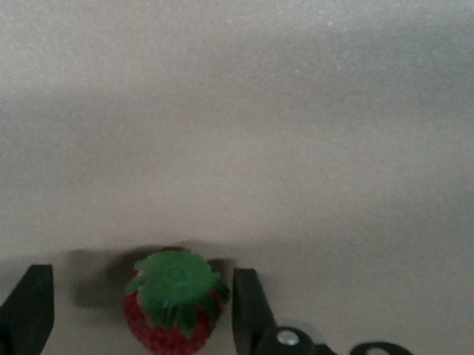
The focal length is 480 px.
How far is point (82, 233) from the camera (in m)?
0.161
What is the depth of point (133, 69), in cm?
15.2
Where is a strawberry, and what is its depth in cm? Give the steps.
Position in the image: (175, 295)
Edges: (147, 348), (195, 255)
Apparent size = √((195 - 147)² + (348 - 255)²) = 105 px
Real size ≈ 3.1 cm
Depth = focal length · real size / apparent size = 480 · 3.1 / 105 = 14.2 cm
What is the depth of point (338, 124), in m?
0.153
